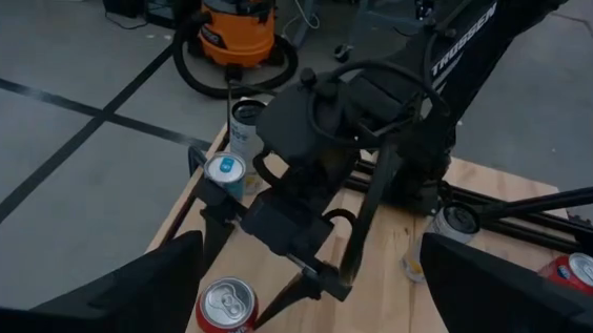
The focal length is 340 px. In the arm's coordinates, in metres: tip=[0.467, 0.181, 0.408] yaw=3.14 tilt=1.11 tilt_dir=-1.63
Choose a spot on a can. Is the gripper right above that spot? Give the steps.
Can: at (227, 309)
Spot straight below the gripper: below the image
Error right in the image ≈ -0.045 m
Error up in the image ≈ 0.085 m
Image right, in the arm's axes = (cos(yaw), sin(yaw)) = (cos(3.14), sin(3.14)) = (-1.000, 0.002)
Image up, in the arm's axes = (-sin(yaw), cos(yaw)) = (-0.002, -1.000)
Move = error right × image right + error up × image up = -0.045 × (-1.000, 0.002) + 0.085 × (-0.002, -1.000) = (0.045, -0.085) m
Goal = tip + move = (0.467, 0.181) + (0.045, -0.085) = (0.512, 0.096) m
Length of the move = √(0.045² + (-0.085)²) = 0.096 m
Lined up (within 0.02 m)? 0.096 ≥ 0.02, so no
